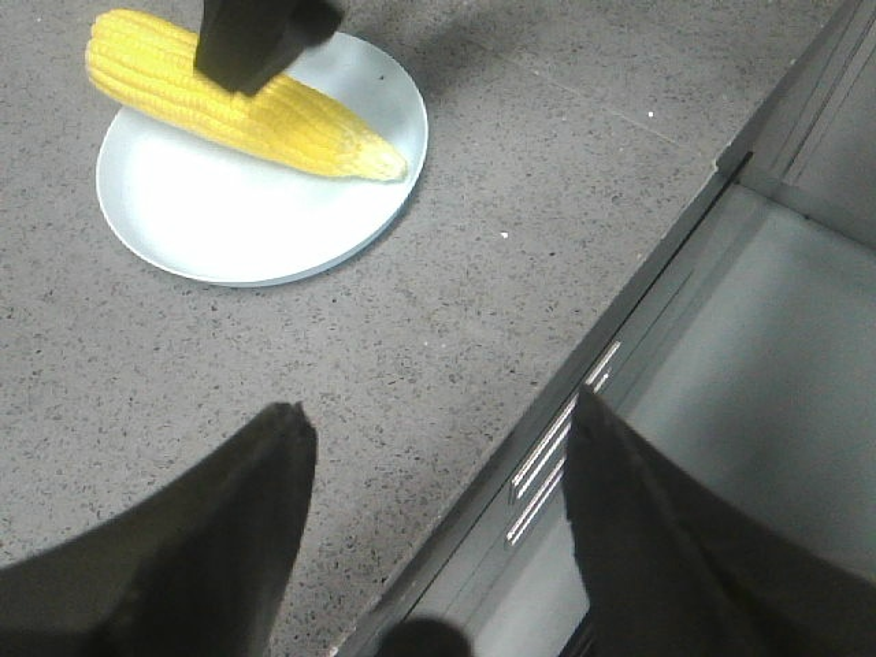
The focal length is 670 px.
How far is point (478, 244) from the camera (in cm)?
35.3
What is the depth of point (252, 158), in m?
0.390
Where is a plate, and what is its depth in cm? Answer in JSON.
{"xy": [216, 215], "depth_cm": 37.1}
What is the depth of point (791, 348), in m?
1.211
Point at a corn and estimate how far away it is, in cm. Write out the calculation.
Location: (290, 123)
Edge pixels: (92, 38), (400, 177)
Apparent span = sqrt((400 - 92)**2 + (177 - 38)**2) = 338 px
True span ~ 17.8 cm
Distance from the camera = focal length * true span / apparent span = 670 * 17.8 / 338 = 35.3 cm
